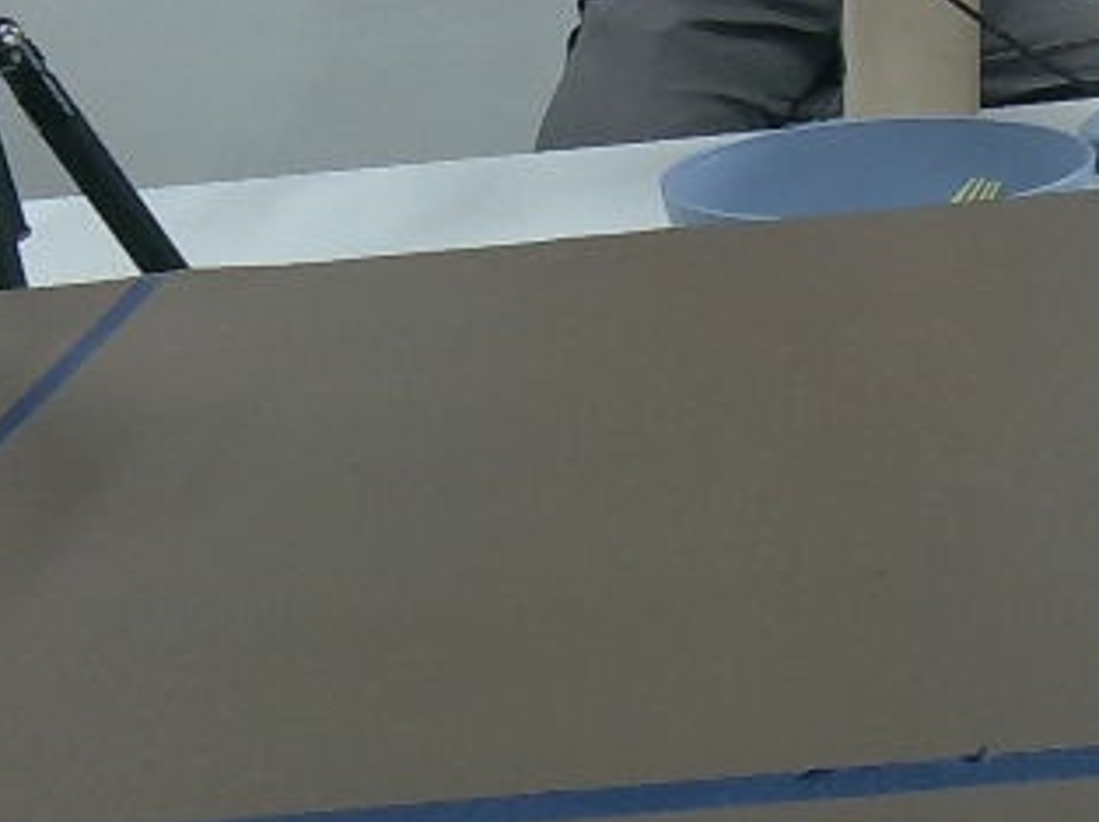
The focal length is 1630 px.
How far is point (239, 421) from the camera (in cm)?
49.8
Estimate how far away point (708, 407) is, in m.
0.471
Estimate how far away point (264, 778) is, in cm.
31.5
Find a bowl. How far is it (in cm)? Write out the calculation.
Location: (925, 159)
Edges: (661, 183), (1090, 145)
Apparent span = √((1090 − 661)² + (183 − 145)²) = 431 px
True span ≈ 19.9 cm
Distance from the camera = focal length × true span / apparent span = 1630 × 19.9 / 431 = 75.3 cm
